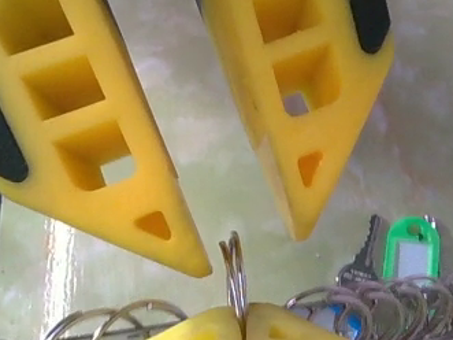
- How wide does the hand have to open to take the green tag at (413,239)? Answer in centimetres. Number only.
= 2.3
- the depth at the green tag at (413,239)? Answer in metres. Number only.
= 0.230
